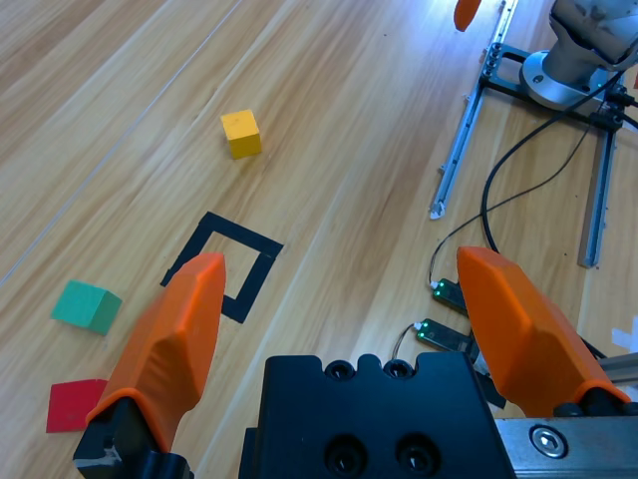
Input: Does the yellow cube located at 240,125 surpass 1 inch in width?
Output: yes
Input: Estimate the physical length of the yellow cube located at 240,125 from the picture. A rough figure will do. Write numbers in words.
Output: two inches
